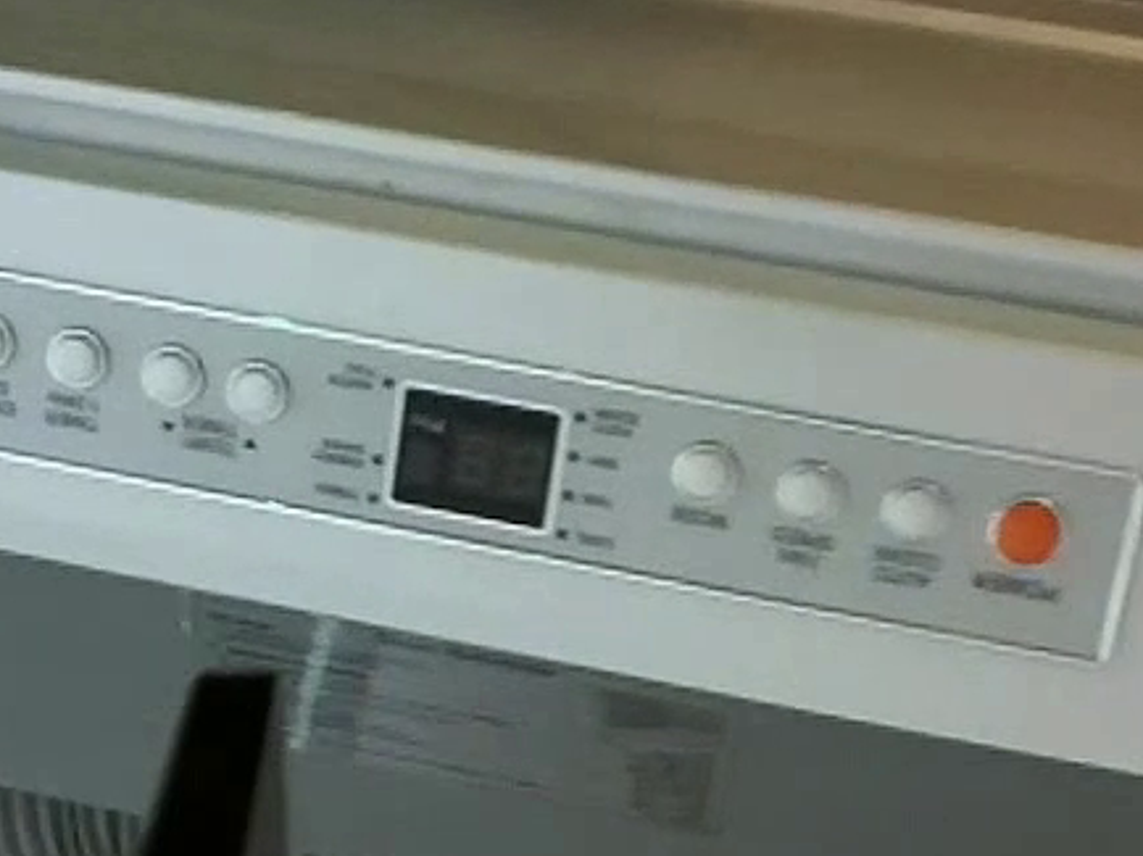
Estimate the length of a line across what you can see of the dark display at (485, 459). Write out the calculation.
True span ≈ 3.9 cm
Edge pixels: (398, 442), (550, 473)
Span in the image = √((550 − 398)² + (473 − 442)²) = 155 px
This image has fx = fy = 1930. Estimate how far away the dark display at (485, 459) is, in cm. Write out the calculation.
Distance = focal length × true span ÷ span in the image = 1930 × 3.9 ÷ 155 = 48.6 cm
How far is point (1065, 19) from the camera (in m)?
0.56
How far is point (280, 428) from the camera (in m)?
0.49
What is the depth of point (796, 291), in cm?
45.7
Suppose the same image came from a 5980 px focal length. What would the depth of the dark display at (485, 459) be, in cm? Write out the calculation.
Distance = focal length × true span ÷ span in the image = 5980 × 3.9 ÷ 155 = 150.5 cm
